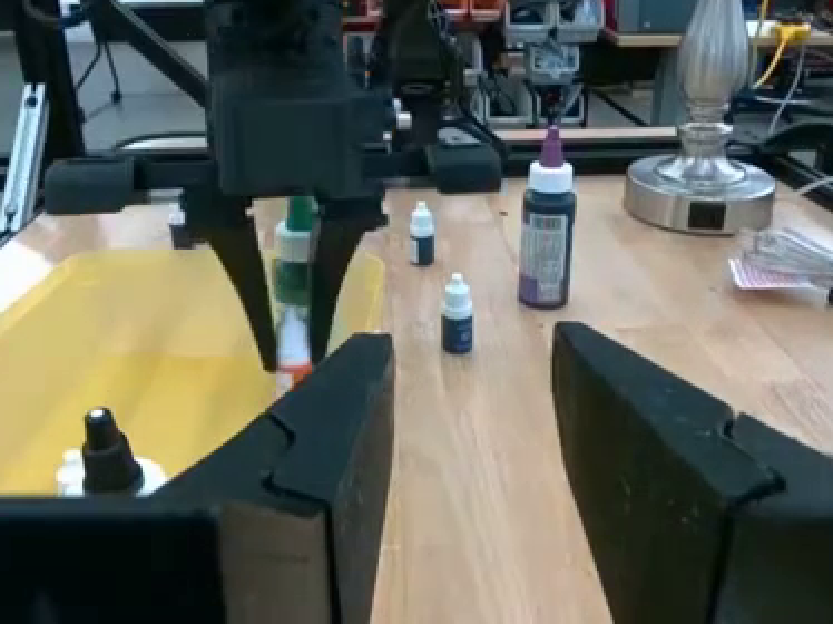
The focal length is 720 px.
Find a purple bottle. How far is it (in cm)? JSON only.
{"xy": [546, 219], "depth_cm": 45.9}
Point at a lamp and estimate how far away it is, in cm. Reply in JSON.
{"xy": [696, 192], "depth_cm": 59.3}
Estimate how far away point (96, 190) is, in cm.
26.7
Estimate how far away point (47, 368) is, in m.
0.379
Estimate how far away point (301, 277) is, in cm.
30.9
